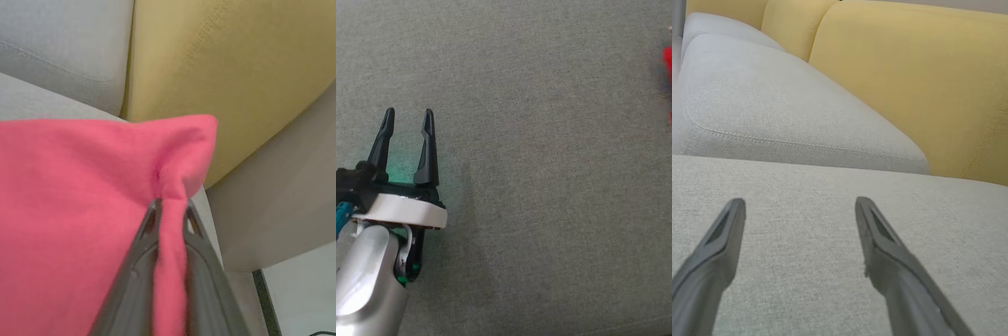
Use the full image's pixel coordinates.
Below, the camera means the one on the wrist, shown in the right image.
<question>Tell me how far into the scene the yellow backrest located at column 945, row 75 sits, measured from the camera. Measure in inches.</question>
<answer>It's 29.5 in away.</answer>
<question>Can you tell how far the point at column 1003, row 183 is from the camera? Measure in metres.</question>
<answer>It's roughly 0.747 m from the lens.</answer>
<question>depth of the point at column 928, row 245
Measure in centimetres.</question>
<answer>24.1 cm, roughly.</answer>
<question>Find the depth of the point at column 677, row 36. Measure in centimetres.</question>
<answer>Close to 277.6 cm.</answer>
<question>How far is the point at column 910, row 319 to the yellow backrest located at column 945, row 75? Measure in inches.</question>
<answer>~30.5 in</answer>
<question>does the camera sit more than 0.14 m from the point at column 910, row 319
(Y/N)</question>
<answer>N</answer>
